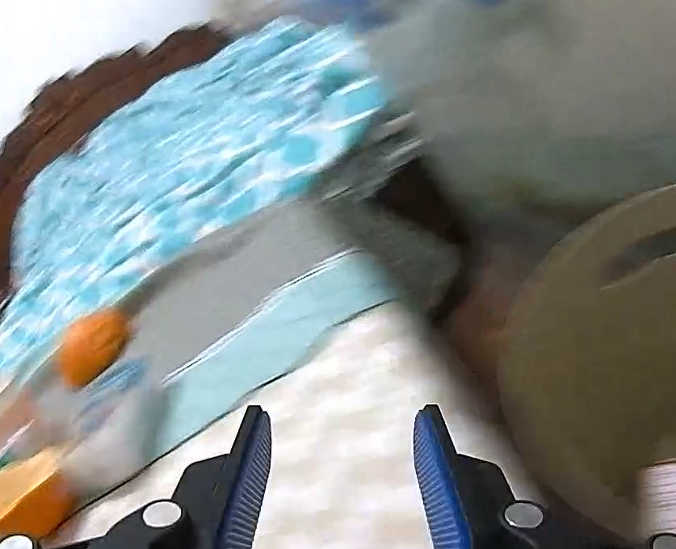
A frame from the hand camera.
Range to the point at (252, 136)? Approx. 87.3 cm.
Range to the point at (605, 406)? Approx. 28.1 cm.
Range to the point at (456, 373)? Approx. 22.3 cm.
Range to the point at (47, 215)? Approx. 180.4 cm.
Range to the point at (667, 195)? Approx. 24.4 cm.
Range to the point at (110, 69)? Approx. 209.4 cm.
